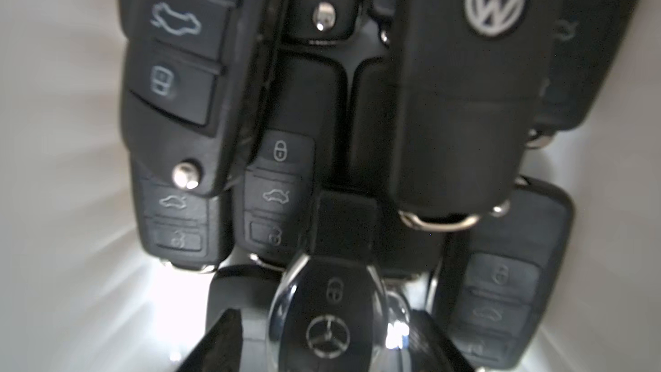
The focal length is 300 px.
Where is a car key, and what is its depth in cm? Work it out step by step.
Position in the image: (205, 23)
Endpoints: (131, 15), (276, 44)
Size in pixels = √((276 − 131)² + (44 − 15)²) = 148 px
True size ≈ 3.2 cm
Depth = focal length × true size ÷ size in pixels = 300 × 3.2 ÷ 148 = 6.5 cm
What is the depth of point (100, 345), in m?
0.099
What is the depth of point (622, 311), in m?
0.077
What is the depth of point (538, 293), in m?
0.089
